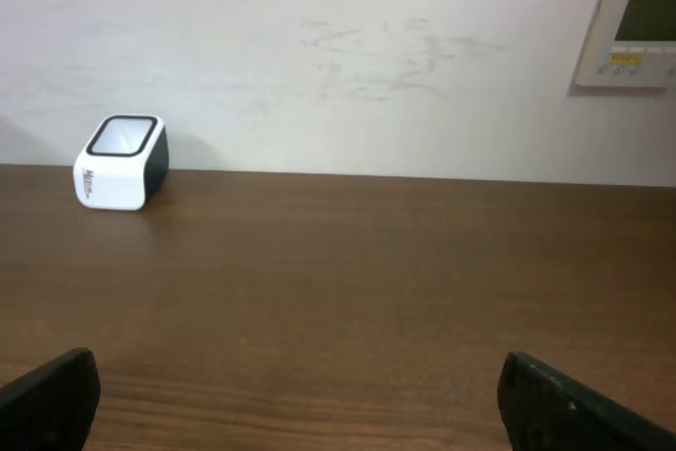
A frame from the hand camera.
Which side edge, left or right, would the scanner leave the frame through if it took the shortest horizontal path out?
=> left
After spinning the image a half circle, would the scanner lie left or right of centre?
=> right
